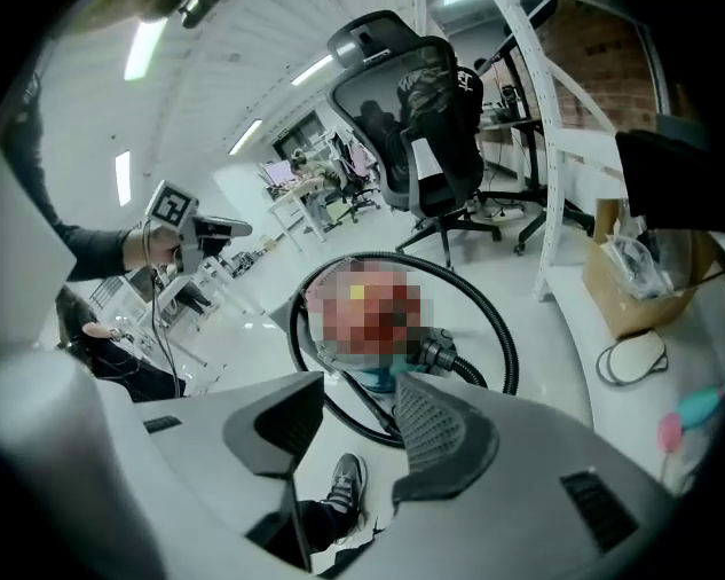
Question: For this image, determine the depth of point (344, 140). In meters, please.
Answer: Roughly 1.71m from the viewpoint.

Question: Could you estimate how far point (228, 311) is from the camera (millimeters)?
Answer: Somewhere near 2176mm.

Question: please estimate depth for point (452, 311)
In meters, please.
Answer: The depth is 0.72m.

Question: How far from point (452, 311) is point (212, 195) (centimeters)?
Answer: 533cm or so.

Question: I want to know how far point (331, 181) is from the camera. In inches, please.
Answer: It's about 79in away.

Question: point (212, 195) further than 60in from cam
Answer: yes

